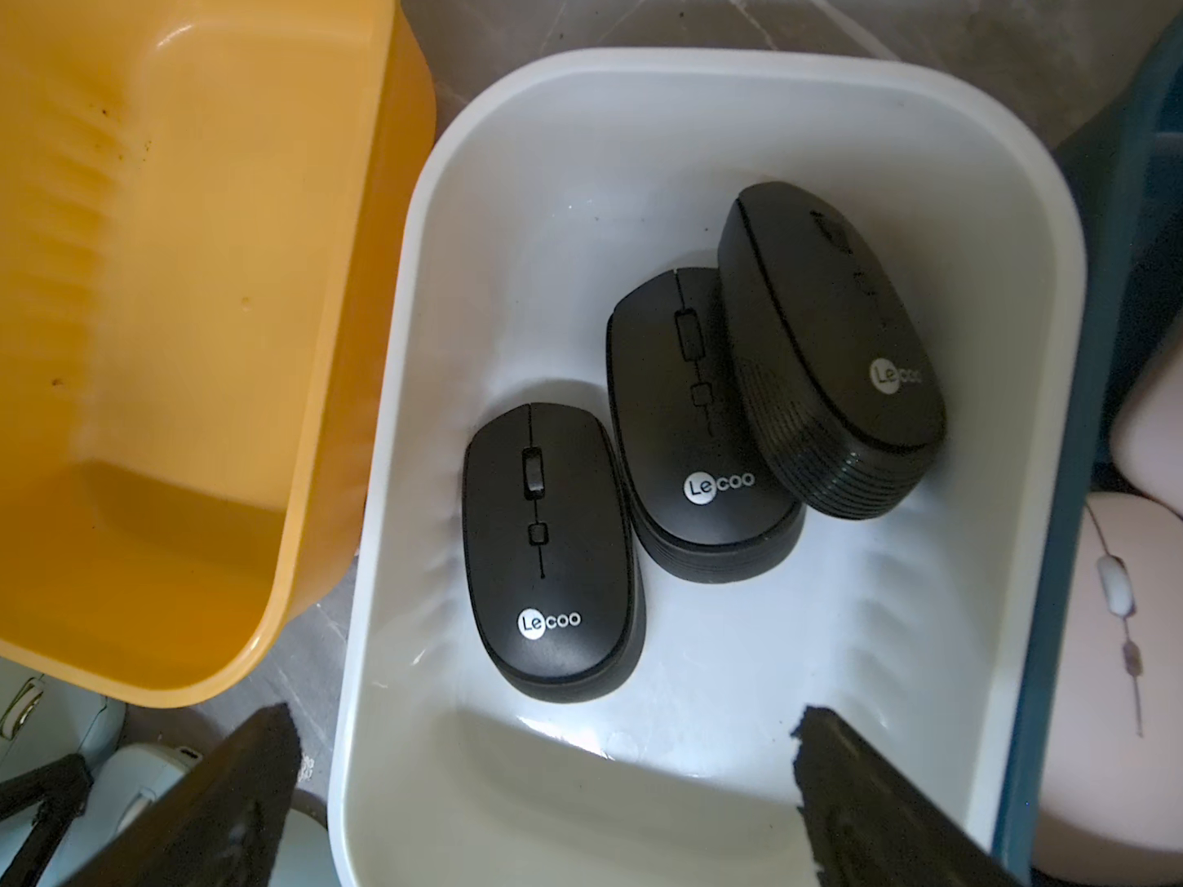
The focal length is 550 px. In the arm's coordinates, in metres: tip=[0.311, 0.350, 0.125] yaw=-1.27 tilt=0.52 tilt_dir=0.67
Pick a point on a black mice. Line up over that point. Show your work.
Black mice: at (545, 528)
Where the gripper would land: (579, 598)
Gap right in the picture ≈ -0.012 m
Gap up in the picture ≈ 0.021 m
Picture right, in the arm's axes = (cos(yaw), sin(yaw)) = (cos(-1.27), sin(-1.27)) = (0.296, -0.955)
Picture up, in the arm's axes = (-sin(yaw), cos(yaw)) = (0.955, 0.296)
Move = gap right × picture right + gap up × picture up = -0.012 × (0.296, -0.955) + 0.021 × (0.955, 0.296) = (0.017, 0.018) m
Target = tip + move = (0.311, 0.350) + (0.017, 0.018) = (0.328, 0.368) m
Length of the move = √(0.017² + 0.018²) = 0.025 m
Already lined up (within 0.02 m)? 0.025 ≥ 0.02, so no
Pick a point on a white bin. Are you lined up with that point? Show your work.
White bin: at (502, 800)
Where the gripper would land: (579, 598)
Gap right in the picture ≈ -0.033 m
Gap up in the picture ≈ -0.083 m
Picture right, in the arm's axes = (cos(yaw), sin(yaw)) = (cos(-1.27), sin(-1.27)) = (0.296, -0.955)
Picture up, in the arm's axes = (-sin(yaw), cos(yaw)) = (0.955, 0.296)
Move = gap right × picture right + gap up × picture up = -0.033 × (0.296, -0.955) + (-0.083) × (0.955, 0.296) = (-0.089, 0.007) m
Target = tip + move = (0.311, 0.350) + (-0.089, 0.007) = (0.222, 0.357) m
Length of the move = √((-0.089)² + 0.007²) = 0.089 m
Lined up (within 0.02 m)? 0.089 ≥ 0.02, so no
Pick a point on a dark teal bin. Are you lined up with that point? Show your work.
Dark teal bin: at (1160, 232)
Where the gripper would land: (579, 598)
Gap right in the picture ≈ 0.178 m
Gap up in the picture ≈ 0.111 m
Picture right, in the arm's axes = (cos(yaw), sin(yaw)) = (cos(-1.27), sin(-1.27)) = (0.296, -0.955)
Picture up, in the arm's axes = (-sin(yaw), cos(yaw)) = (0.955, 0.296)
Move = gap right × picture right + gap up × picture up = 0.178 × (0.296, -0.955) + 0.111 × (0.955, 0.296) = (0.159, -0.137) m
Target = tip + move = (0.311, 0.350) + (0.159, -0.137) = (0.470, 0.213) m
Length of the move = √(0.159² + (-0.137)²) = 0.210 m
Lined up (within 0.02 m)? 0.210 ≥ 0.02, so no
